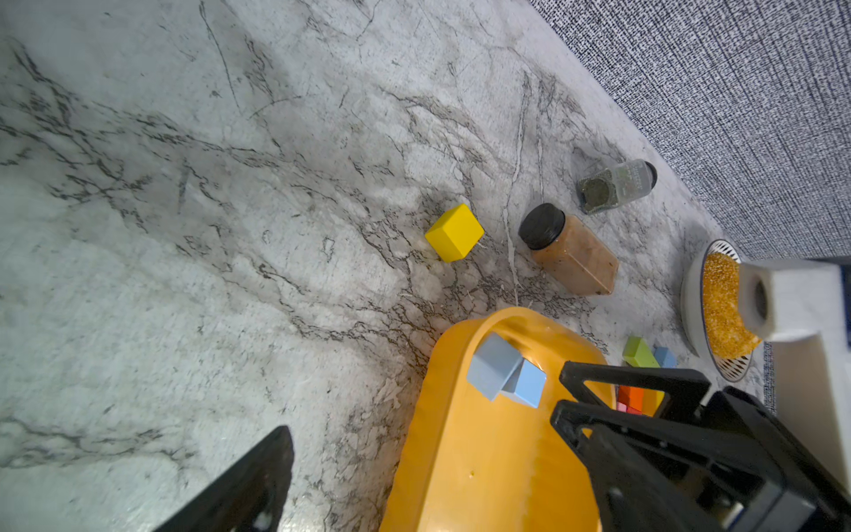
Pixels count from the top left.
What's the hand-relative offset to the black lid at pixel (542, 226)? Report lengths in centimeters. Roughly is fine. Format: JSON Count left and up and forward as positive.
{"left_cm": -10, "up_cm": 0, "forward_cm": 19}
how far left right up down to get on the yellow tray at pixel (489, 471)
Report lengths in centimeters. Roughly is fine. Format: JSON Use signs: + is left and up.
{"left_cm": -5, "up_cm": -17}
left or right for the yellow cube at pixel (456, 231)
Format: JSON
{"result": "right"}
